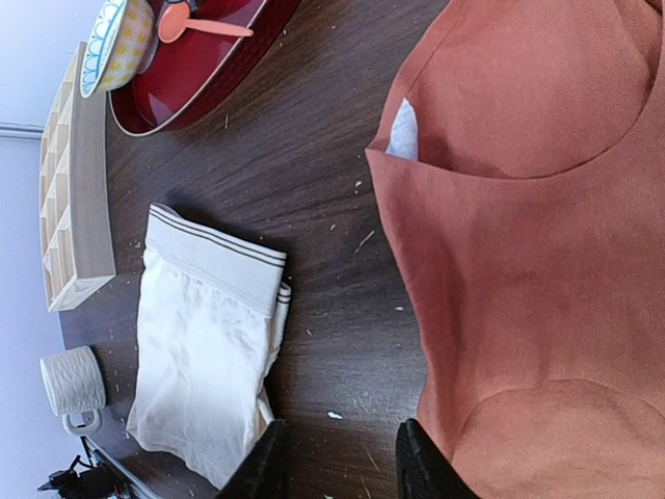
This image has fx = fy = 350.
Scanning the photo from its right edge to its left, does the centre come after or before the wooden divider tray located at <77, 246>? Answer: before
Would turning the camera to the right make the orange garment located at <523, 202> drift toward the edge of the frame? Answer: no
